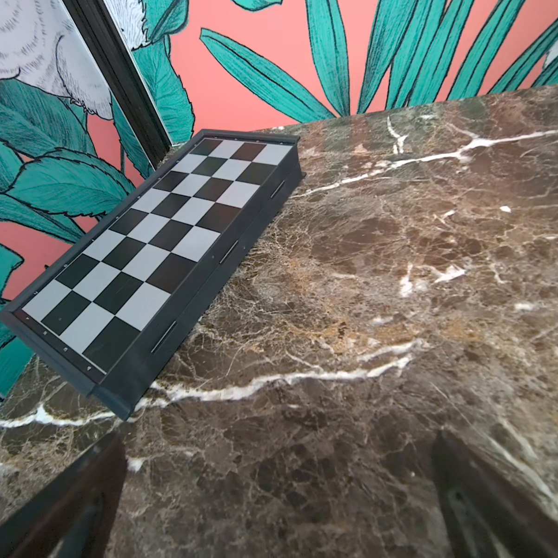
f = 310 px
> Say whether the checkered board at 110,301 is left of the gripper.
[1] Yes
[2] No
1
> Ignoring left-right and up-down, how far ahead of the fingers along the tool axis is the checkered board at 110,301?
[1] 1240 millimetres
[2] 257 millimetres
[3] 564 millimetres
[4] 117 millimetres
4
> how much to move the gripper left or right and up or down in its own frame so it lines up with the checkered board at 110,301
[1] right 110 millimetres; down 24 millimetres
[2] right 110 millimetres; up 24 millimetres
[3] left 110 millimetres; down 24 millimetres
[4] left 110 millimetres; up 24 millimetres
3
